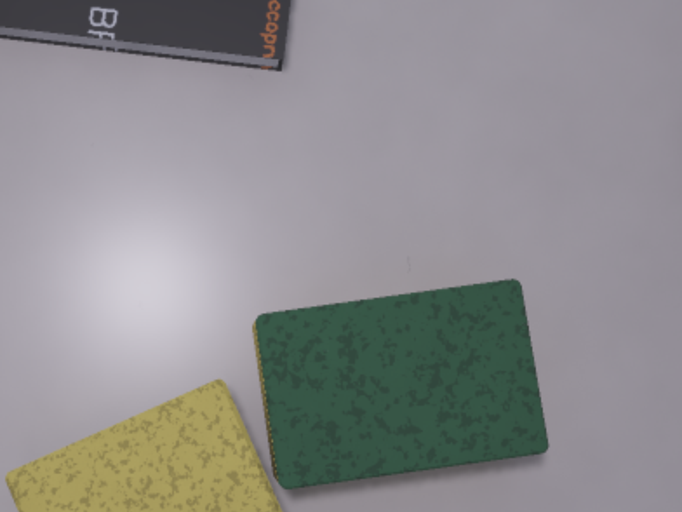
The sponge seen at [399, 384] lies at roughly three hundred seventy-nine millimetres from the camera.
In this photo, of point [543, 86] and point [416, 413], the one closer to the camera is point [416, 413].
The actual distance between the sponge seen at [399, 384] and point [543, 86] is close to one hundred fifty-eight millimetres.
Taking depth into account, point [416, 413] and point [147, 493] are one hundred eleven millimetres apart.
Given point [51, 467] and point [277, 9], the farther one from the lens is point [277, 9].
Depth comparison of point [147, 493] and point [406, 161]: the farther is point [406, 161].
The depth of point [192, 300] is four hundred eleven millimetres.
